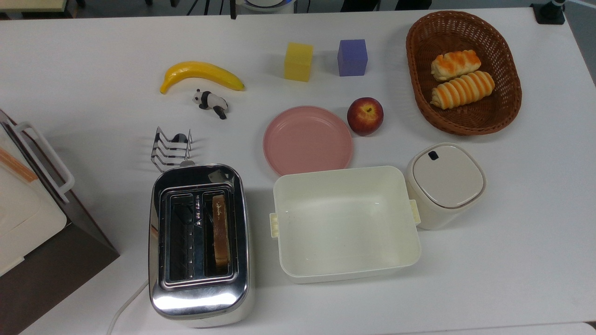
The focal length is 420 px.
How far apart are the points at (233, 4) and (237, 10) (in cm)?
1.3
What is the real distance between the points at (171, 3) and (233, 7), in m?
0.098
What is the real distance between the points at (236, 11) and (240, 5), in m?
0.012
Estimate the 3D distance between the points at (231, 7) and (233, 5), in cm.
0.4
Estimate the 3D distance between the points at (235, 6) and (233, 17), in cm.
1.7
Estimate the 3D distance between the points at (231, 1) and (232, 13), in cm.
2.1
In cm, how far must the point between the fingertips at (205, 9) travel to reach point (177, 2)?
4.3
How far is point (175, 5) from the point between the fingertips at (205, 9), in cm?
4.4
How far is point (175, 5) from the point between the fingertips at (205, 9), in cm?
4.4
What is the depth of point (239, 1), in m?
0.604
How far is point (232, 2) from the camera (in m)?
0.602
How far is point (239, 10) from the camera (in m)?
0.616
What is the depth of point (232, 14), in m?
0.619
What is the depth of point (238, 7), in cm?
61.2
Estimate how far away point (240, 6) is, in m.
0.615
